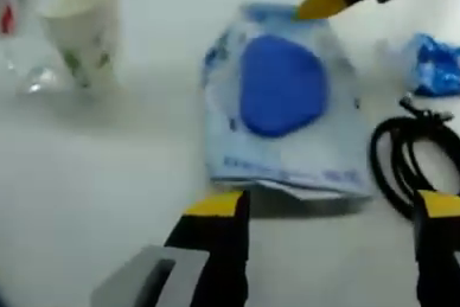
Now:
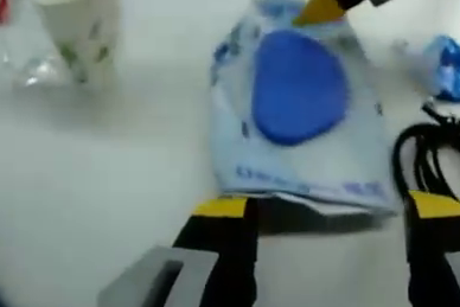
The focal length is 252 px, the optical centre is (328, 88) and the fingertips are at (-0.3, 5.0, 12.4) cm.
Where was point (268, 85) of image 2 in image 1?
[254, 85]
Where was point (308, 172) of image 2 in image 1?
[291, 161]
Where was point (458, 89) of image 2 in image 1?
[437, 84]
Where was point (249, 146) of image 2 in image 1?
[237, 139]
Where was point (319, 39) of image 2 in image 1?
[302, 41]
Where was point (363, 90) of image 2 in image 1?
[342, 87]
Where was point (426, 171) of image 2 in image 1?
[401, 162]
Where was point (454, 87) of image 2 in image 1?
[434, 82]
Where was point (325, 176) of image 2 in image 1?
[306, 165]
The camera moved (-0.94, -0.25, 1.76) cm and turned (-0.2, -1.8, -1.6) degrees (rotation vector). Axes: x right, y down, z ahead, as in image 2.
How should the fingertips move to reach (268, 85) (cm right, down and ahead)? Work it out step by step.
Match in image 1: (254, 85)
Lens distortion: small
Without the rotation = (254, 85) rotated by (0.2, 1.8, 1.6) degrees = (263, 82)
Parallax in x = 263 - 268 = -5 px, too small to triangulate
Depth: about 17.4 cm
Right of the camera = (x - centre x) * depth / focal length = (268 - 328) * 17.4 / 252 = -4.1 cm
Down from the camera = (y - centre y) * depth / focal length = (85 - 88) * 17.4 / 252 = -0.2 cm
From the fingertips = (right, down, depth) - fingertips = (-4.1, -0.2, 17.4) - (-0.3, 5.0, 12.4) = (-3.8, -5.2, 5.0) cm
Between the fingers? no
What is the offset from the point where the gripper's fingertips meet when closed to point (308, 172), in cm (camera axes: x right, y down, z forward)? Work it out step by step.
Match in image 1: (291, 161)
Lens distortion: small
Without the rotation = (291, 161) rotated by (0.2, 1.8, 1.6) degrees = (297, 159)
Parallax in y = 159 - 172 = -13 px
Pixels from centre = 159 - 88 = 71 px
Depth = (focal length * move down - pixels from centre * move ahead) / parallax = (252 * (-0.25) - 71 * 1.76) / (-13) = (-63 - 124.96) / (-13) = -187.96 / (-13) = 14.5 cm
Right of the camera: about -1.2 cm
Down from the camera: about 5.0 cm
From the fingertips = (right, down, depth) - fingertips = (-1.2, 5.0, 14.5) - (-0.3, 5.0, 12.4) = (-0.9, 0.0, 2.1) cm
Between the fingers? no
